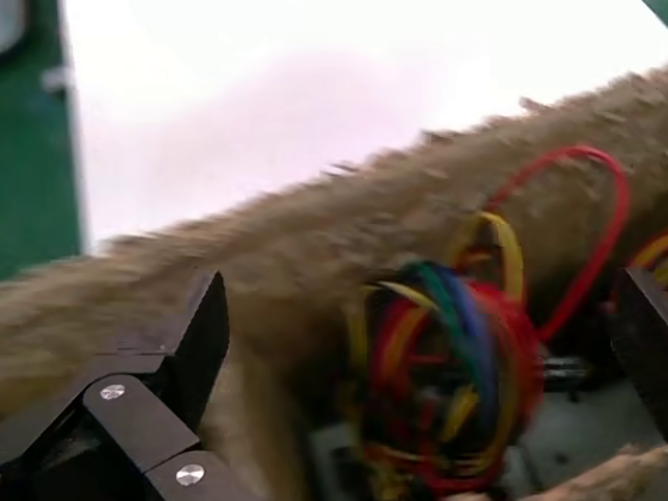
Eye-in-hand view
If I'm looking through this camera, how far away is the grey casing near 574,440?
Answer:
Roughly 0.249 m.
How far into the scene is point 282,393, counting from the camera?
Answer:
Somewhere near 0.233 m.
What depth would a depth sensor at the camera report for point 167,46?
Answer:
About 0.689 m from the camera.
